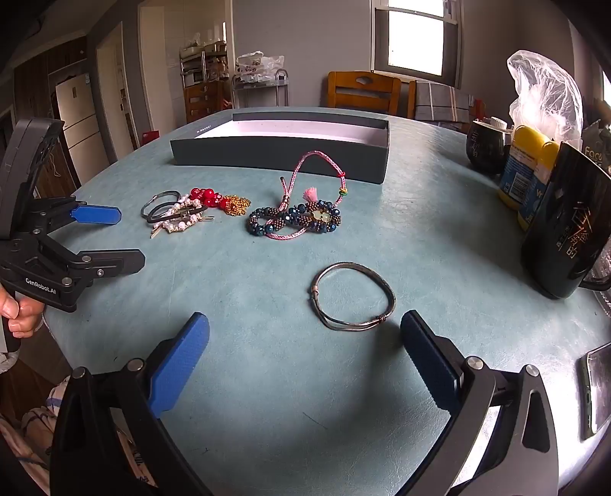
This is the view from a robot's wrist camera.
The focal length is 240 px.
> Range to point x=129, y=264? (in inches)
~5.4 in
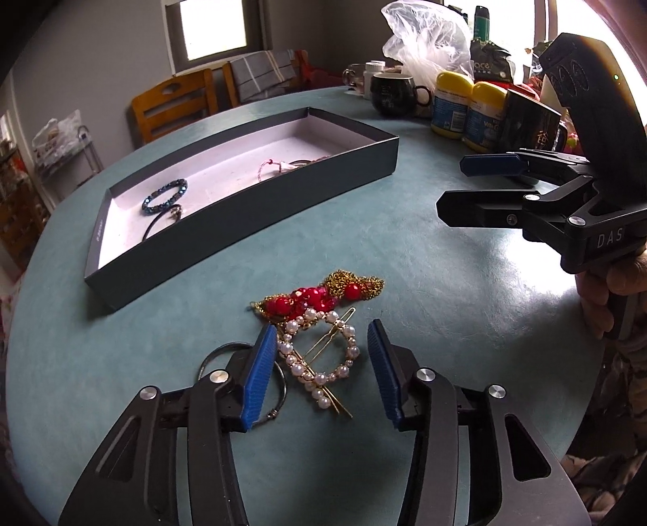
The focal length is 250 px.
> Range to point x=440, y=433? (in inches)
~2.0 in
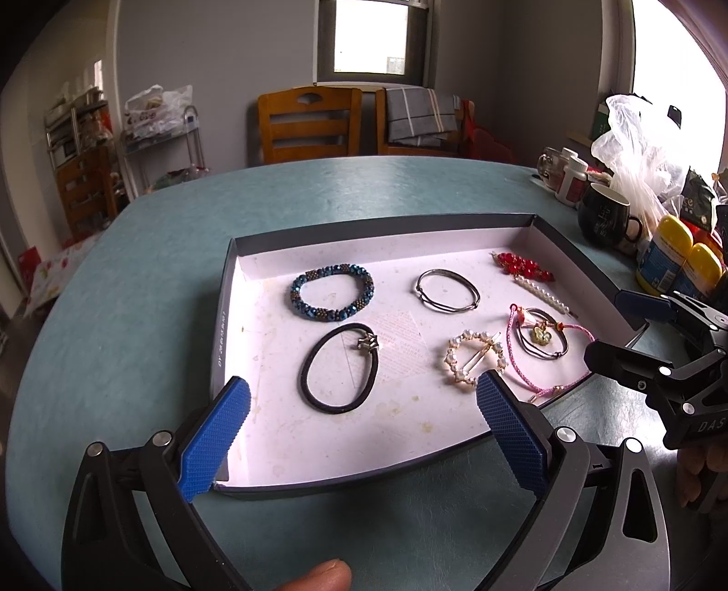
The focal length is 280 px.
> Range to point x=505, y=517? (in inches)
~3.7 in
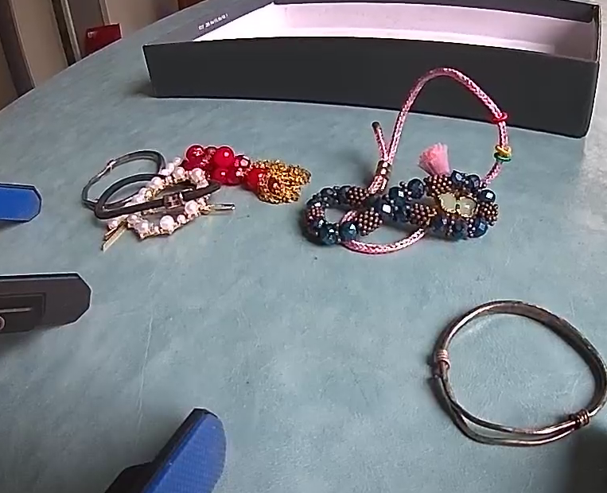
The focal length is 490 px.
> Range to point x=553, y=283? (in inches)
~5.6 in
